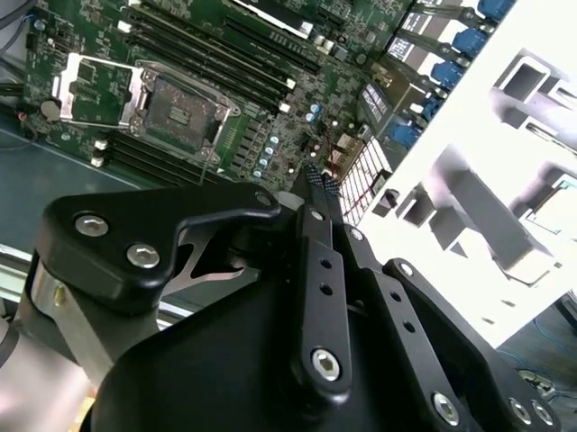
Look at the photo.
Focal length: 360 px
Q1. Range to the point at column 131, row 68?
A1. Approx. 0.307 m.

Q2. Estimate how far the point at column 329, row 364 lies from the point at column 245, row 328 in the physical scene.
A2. Approx. 0.018 m.

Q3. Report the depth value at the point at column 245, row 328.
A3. Approx. 0.071 m.

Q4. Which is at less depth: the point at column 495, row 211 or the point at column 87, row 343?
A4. The point at column 87, row 343.

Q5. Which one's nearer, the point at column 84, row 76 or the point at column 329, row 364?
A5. The point at column 329, row 364.

